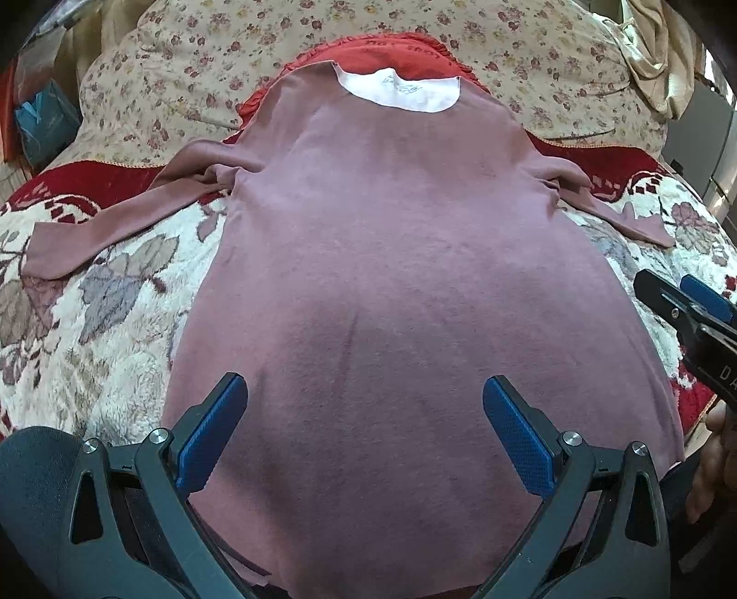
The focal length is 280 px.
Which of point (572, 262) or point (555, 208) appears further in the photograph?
point (555, 208)

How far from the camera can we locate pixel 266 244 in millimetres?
193

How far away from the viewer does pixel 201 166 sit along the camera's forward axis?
269 mm

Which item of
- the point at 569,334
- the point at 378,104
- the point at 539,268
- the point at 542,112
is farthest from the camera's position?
the point at 542,112

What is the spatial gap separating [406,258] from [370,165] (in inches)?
4.96

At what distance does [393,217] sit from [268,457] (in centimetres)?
19.1

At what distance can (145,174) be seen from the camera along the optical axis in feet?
1.052

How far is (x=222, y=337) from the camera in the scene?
14.8 centimetres

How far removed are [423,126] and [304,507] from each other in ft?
1.160

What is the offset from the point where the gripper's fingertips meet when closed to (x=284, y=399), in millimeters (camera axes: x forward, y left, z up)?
(1, 39, -13)

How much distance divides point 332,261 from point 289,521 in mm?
154

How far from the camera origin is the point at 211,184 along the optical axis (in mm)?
280

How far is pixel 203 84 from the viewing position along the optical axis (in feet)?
1.168

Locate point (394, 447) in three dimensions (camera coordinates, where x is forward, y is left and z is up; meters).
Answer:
(0.122, -0.014, -0.069)

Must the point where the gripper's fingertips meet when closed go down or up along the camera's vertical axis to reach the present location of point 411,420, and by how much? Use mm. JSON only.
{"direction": "down", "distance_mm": 23}

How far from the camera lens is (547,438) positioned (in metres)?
0.066

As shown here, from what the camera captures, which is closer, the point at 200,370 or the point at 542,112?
the point at 200,370

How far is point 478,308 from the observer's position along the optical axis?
0.570 feet

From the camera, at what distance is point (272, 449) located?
0.117 m

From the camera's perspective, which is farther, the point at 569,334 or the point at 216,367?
the point at 569,334

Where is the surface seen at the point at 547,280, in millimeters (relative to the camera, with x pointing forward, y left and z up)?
(194, -146, 17)

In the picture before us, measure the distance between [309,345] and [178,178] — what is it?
0.998ft

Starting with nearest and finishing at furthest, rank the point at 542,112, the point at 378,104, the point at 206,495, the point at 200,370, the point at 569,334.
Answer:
the point at 206,495 → the point at 200,370 → the point at 569,334 → the point at 378,104 → the point at 542,112

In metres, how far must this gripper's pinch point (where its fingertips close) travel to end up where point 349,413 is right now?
0.020

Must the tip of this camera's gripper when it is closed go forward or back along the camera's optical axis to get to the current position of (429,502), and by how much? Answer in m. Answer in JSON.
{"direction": "back", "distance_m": 0.024}

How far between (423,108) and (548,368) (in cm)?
30.7

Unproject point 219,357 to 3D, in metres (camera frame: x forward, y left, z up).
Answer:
(0.141, 0.080, -0.031)
